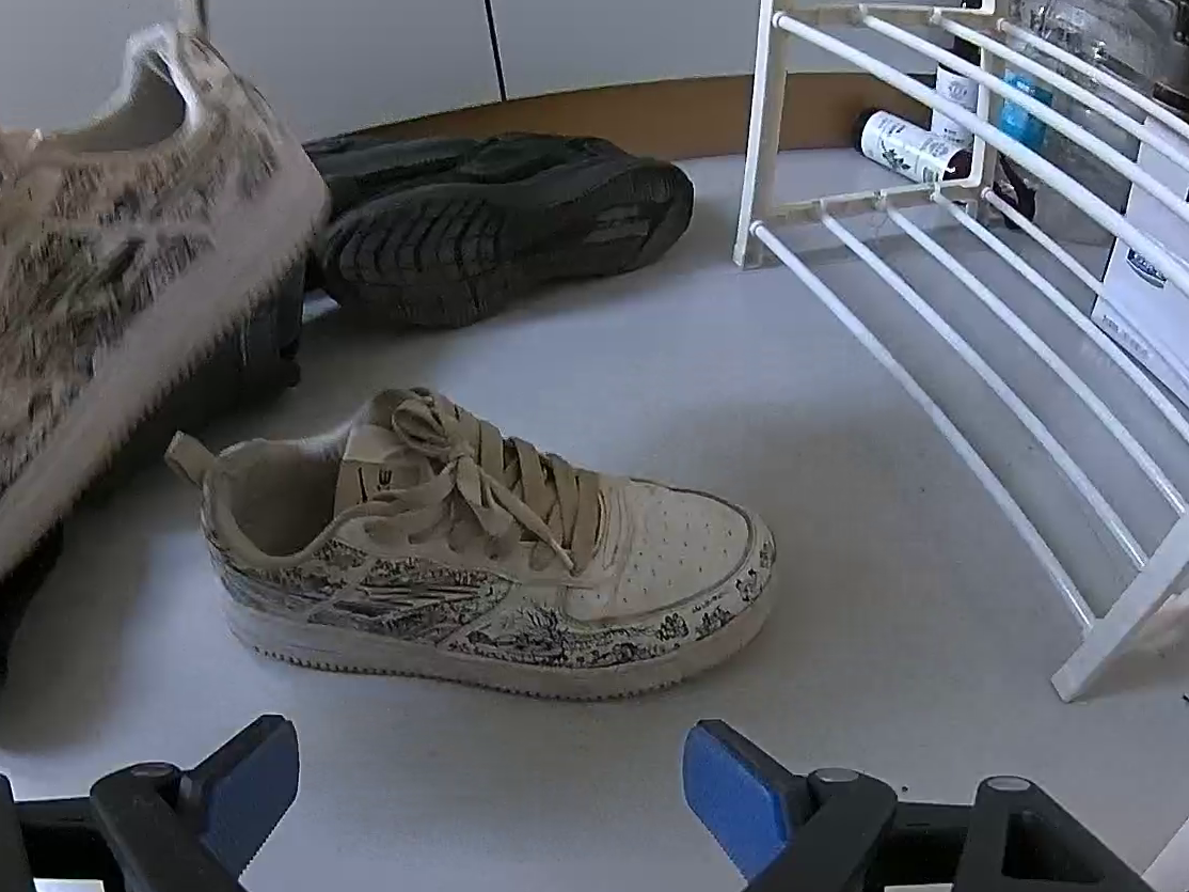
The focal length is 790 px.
1. If a sensor reports each object's distance from the lens in meters, which reading would be higher, the marble-print sneaker at (408, 541) or the chunky black shoe at (438, 232)?
the chunky black shoe
2. To put the marble-print sneaker at (408, 541) at the image centre by turning the camera, should the camera turn left or right?
left
3. In a depth visualization where nearer surfaces are drawn brighter, which would appear brighter, the marble-print sneaker at (408, 541) or the chunky black shoe at (438, 232)?
the marble-print sneaker
